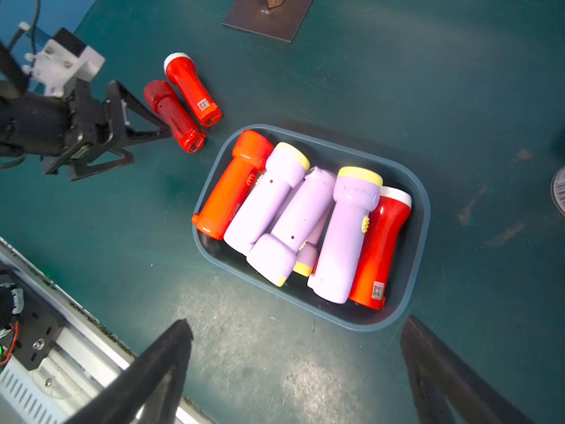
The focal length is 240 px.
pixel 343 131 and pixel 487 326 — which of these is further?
pixel 343 131

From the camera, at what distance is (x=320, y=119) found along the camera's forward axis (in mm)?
352

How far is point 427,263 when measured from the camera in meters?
0.288

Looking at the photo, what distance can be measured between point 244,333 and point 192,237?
14.3 centimetres

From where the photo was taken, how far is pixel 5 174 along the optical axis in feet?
1.454

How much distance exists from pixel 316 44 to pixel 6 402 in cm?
66.5

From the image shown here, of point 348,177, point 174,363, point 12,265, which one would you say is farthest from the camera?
point 12,265

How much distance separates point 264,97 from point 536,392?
46.9 cm

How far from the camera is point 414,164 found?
31.4 cm

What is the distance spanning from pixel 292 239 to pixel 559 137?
0.360 meters

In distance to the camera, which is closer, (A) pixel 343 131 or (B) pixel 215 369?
(B) pixel 215 369

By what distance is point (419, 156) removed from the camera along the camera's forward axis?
0.314 meters

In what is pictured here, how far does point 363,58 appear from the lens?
1.183 feet

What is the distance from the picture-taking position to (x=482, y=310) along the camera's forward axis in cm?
26.8

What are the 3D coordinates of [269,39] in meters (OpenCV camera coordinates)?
(-0.023, -0.278, 0.400)

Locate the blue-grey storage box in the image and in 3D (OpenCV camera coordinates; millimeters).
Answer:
[423,221], at (142, 8, 236)

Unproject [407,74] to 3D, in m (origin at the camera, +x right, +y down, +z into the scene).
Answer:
(0.186, -0.191, 0.342)

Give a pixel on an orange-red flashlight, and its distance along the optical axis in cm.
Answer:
(231, 188), 27.1 cm

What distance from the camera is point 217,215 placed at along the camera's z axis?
0.266 meters

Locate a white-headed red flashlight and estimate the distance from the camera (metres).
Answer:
(382,246), 0.249 metres
